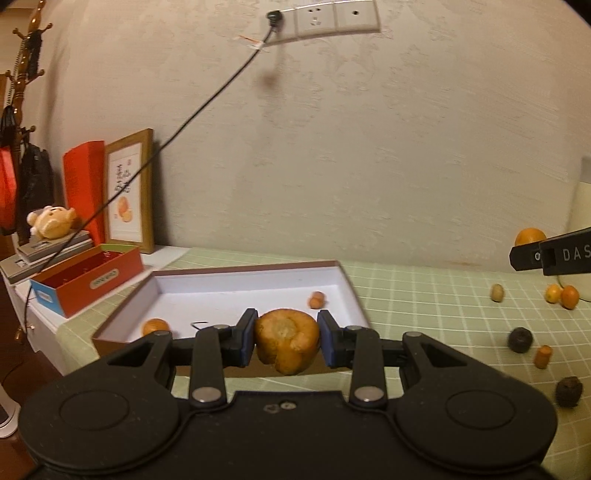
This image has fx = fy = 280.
Measured in 3D, the distance from the red carton at (89, 284) to the lumpy orange-brown fruit at (286, 345) is 485 millimeters.
Taking depth into account, the small brownish fruit at (316, 300) and the olive fruit at (497, 292) are 297 millimeters apart.
When the white-lined box at (251, 268) and the small brownish fruit at (316, 300) are compared by camera distance, the farther is the white-lined box.
